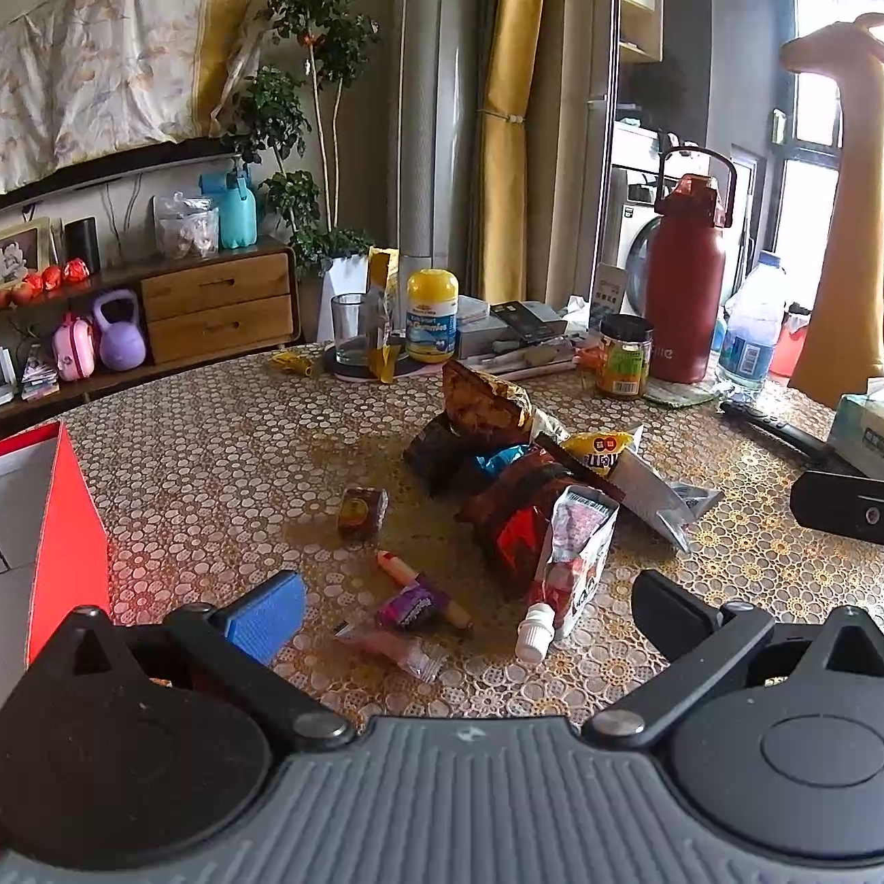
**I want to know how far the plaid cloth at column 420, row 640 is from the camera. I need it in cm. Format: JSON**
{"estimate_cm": null}

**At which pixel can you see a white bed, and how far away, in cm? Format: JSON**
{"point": null, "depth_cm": null}

**Give the pixel coordinates of the brown square packet. Format: JSON**
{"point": [362, 512]}

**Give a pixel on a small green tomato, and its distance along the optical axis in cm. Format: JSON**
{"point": null, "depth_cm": null}

**Give a pixel on a pink wrapped candy, and its distance along the optical axis in cm. Format: JSON**
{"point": [394, 644], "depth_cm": 26.3}

**Do you see a jar anywhere? Format: JSON**
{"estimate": true}

